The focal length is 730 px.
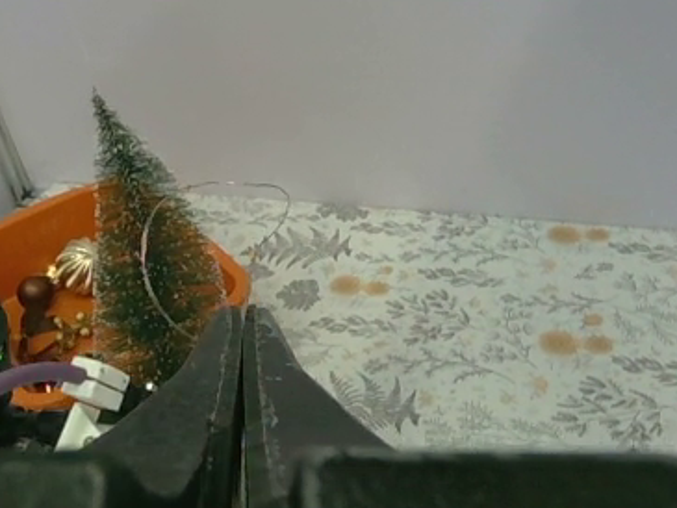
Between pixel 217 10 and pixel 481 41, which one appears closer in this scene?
pixel 481 41

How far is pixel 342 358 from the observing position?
839mm

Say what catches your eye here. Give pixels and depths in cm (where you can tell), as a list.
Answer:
- orange tray (10,253): 95.4 cm
- thin wire (143,251)

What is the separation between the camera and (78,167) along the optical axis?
3.972 feet

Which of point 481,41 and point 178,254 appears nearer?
point 178,254

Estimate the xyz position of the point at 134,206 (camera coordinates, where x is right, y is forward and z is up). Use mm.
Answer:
(-152, 525, 35)

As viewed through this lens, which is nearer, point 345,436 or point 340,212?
point 345,436

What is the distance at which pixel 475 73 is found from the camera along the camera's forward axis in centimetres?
91.1

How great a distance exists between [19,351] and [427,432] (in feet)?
1.631

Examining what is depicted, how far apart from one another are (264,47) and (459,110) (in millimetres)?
270

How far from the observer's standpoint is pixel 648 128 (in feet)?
2.943

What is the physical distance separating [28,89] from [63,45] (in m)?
0.127

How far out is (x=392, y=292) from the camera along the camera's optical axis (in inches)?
36.40

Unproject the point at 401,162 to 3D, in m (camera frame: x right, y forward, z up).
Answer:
(0.084, 1.021, 0.127)

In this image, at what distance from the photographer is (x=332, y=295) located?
3.048 feet

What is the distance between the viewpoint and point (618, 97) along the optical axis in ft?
2.900

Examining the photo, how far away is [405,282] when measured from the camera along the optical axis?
0.936 metres

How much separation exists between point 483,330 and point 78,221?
1.862 feet
